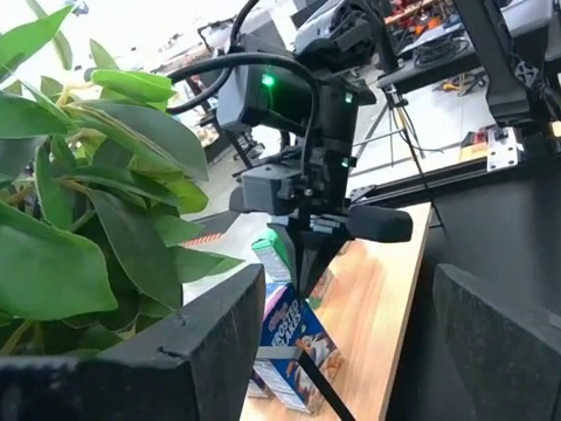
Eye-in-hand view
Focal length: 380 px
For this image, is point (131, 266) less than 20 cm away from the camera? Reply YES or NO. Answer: YES
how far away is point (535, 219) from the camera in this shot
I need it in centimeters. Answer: 50.2 cm
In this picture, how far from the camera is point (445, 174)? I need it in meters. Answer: 0.719 m
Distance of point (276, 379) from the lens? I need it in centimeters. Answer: 36.5 cm
